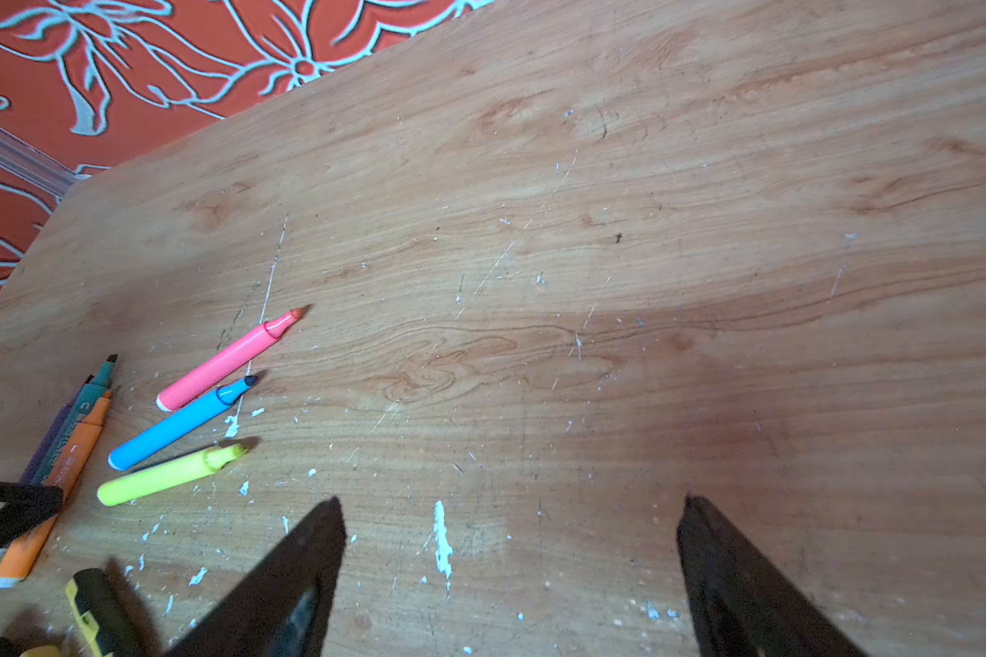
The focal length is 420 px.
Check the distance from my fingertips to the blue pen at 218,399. About 26.6 cm
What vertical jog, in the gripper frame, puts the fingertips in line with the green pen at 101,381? Down 14.1 cm
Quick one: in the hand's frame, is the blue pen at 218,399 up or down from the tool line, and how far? Down 10.3 cm
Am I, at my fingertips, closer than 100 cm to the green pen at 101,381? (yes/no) Yes
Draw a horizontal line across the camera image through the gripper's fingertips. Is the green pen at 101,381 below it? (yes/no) No
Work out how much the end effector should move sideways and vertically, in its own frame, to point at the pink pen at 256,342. Left 17.3 cm and down 8.0 cm
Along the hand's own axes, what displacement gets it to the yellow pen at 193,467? Left 19.2 cm, down 12.4 cm and forward 12.1 cm
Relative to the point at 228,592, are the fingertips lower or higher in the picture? Higher
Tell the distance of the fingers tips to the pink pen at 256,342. About 26.3 cm
